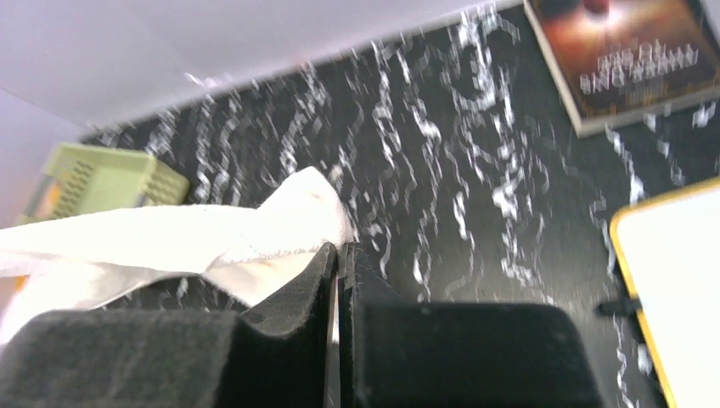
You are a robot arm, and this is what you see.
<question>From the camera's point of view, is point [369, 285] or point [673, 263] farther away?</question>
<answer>Comparing point [369, 285] and point [673, 263], the more distant object is point [673, 263].</answer>
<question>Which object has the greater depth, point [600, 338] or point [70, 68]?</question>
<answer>In this photo, of point [600, 338] and point [70, 68], the more distant one is point [70, 68].</answer>
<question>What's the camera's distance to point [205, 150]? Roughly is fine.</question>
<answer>The depth of point [205, 150] is 26 inches.</answer>
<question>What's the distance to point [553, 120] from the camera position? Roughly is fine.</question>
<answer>Looking through the camera, point [553, 120] is about 17 inches away.</answer>
